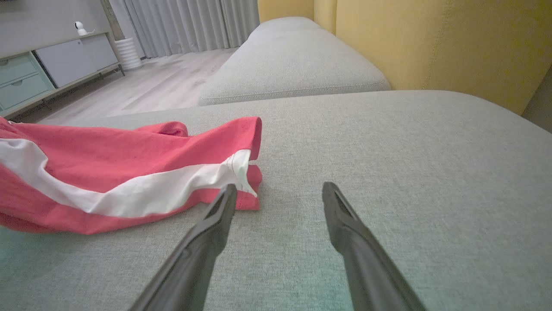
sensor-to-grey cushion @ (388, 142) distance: 24.6 cm
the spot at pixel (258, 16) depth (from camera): 310.9 cm
